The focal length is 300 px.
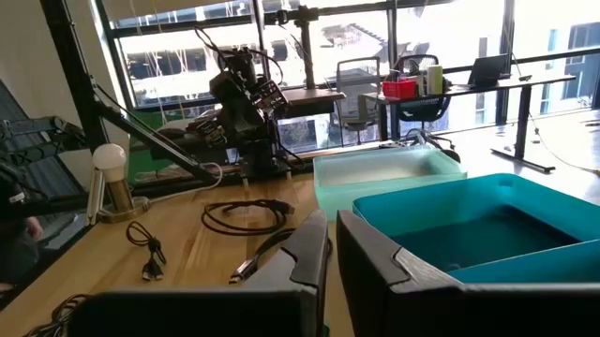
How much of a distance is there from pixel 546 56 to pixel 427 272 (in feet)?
16.498

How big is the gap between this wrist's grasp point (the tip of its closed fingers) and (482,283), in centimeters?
23.7

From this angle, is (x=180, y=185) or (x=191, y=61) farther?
(x=191, y=61)

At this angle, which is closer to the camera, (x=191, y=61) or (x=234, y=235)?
(x=234, y=235)

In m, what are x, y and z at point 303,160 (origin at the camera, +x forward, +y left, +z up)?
(0.813, 0.007, 0.022)

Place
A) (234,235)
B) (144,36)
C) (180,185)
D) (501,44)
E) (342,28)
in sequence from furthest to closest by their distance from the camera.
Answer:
(501,44) → (342,28) → (144,36) → (180,185) → (234,235)

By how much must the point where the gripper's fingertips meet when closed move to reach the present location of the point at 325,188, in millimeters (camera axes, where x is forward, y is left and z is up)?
(400, -23, -15)

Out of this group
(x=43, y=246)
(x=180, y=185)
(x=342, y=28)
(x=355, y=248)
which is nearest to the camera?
(x=355, y=248)

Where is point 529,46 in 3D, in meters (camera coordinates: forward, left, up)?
(3.746, -2.774, 1.524)

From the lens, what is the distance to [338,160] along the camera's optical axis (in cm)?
67.0

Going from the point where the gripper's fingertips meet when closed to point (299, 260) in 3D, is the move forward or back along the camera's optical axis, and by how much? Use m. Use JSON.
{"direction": "back", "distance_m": 0.042}

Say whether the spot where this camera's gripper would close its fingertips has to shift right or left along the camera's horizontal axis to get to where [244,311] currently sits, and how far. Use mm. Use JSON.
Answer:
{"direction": "left", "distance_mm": 18}

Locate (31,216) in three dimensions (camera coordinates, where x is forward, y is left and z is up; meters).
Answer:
(0.702, 0.640, -0.112)

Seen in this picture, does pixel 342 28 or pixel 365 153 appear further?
pixel 342 28

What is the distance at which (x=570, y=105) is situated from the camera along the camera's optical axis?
13.328 ft

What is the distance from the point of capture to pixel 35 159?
0.766 meters

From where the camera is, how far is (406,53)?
3519 millimetres

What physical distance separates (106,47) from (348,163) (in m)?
3.194

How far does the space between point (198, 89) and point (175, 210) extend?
2.956 metres

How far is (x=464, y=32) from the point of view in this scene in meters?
3.541

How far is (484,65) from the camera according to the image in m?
2.620

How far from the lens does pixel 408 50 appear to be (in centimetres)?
350.9

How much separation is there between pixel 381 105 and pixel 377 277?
264.1 centimetres

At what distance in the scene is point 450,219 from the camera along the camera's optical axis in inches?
18.07

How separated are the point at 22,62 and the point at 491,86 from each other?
3.938m

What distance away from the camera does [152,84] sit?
321.0cm

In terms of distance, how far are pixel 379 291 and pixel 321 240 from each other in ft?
0.068
